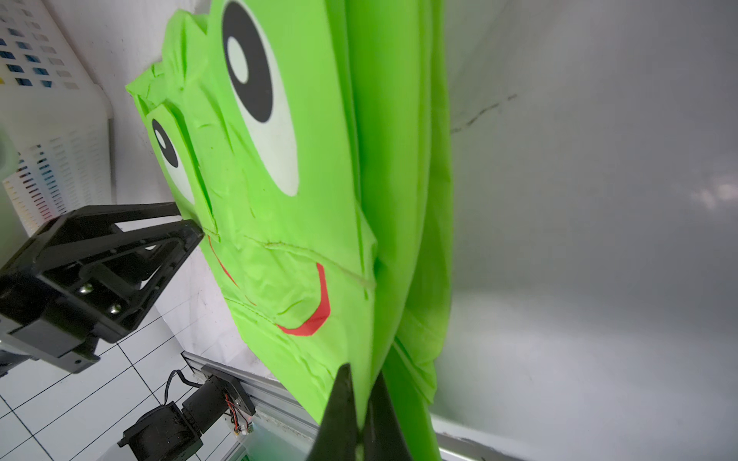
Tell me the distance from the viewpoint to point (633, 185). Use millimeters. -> roughly 63 millimeters
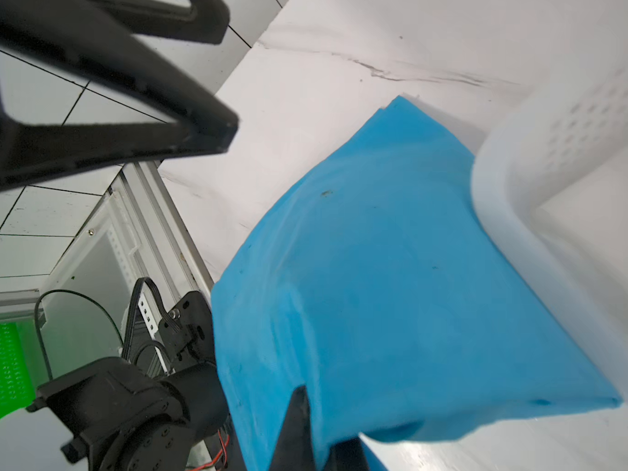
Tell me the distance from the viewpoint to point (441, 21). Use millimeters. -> roughly 259 millimeters
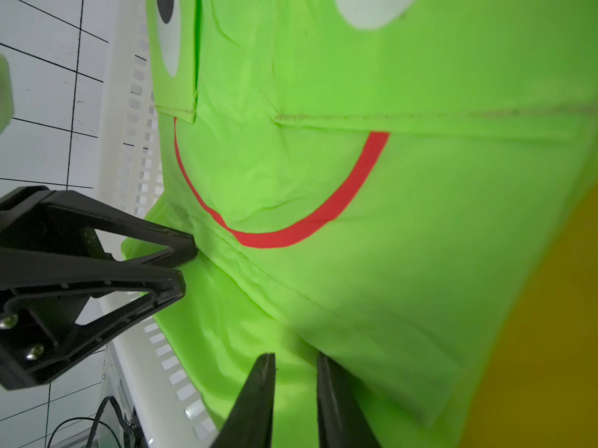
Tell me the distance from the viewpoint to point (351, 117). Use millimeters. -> roughly 73 millimeters
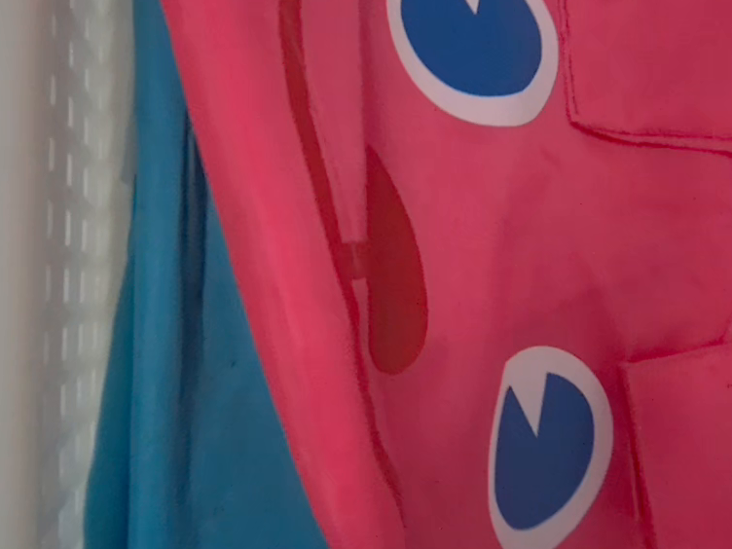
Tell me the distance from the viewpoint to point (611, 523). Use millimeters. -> roughly 201 millimeters
